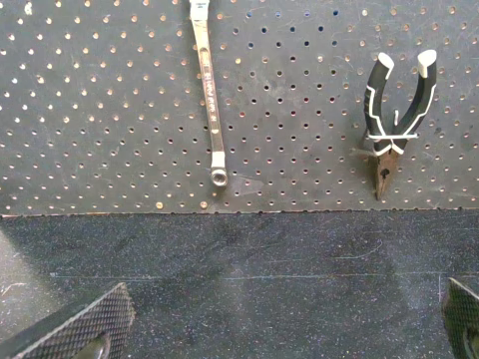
What's the sideways correction so the jaws line up with the dark-handled pliers at x=390, y=135?
0.090 m to the right
Please estimate how far the dark-handled pliers at x=390, y=135 lies ahead of the gripper tips along its pointing axis.
0.223 m
